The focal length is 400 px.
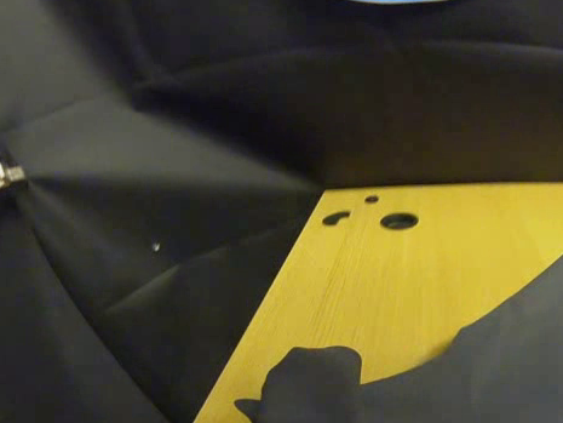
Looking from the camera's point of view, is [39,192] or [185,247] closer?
[39,192]

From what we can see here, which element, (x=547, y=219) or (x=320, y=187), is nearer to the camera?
(x=547, y=219)

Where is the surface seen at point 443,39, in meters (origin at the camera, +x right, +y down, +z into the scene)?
(0.206, -0.268, 0.438)

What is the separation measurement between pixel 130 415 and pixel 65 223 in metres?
0.382

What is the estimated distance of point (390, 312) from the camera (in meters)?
0.353

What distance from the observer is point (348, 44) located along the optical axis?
475 mm

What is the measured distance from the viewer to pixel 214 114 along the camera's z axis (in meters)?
0.592

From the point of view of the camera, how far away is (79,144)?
1.791ft

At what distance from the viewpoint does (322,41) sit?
480mm

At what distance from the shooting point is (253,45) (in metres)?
0.500

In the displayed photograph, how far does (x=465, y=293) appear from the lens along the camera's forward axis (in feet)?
1.145

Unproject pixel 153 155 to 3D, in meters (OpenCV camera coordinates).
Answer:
(-0.205, -0.106, 0.596)

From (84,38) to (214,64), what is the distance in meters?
0.233

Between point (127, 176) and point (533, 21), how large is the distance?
646 mm

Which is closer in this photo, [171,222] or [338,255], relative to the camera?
[338,255]

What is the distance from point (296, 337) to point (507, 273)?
24.1 centimetres

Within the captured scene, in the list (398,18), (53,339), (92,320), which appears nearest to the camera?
(398,18)

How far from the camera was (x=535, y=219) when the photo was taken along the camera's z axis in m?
0.450

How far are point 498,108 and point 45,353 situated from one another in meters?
0.794

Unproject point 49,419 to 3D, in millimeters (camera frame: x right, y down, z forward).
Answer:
(-377, 348, 444)

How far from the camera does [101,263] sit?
577mm

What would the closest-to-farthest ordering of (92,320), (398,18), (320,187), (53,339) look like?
(398,18), (53,339), (92,320), (320,187)

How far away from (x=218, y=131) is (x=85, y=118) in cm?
21.9
